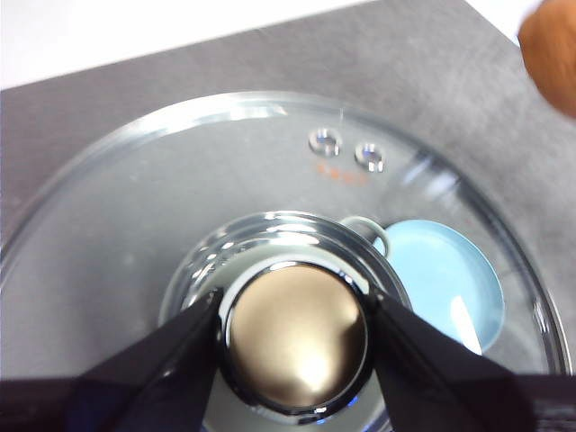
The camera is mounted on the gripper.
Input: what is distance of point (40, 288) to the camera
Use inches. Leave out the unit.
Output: 19
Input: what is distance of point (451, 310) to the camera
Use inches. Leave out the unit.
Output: 22
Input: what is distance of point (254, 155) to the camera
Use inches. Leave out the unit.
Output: 24
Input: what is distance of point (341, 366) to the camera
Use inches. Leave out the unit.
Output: 4
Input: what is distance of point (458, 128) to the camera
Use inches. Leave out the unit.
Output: 30
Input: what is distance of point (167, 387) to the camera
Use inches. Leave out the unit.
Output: 3
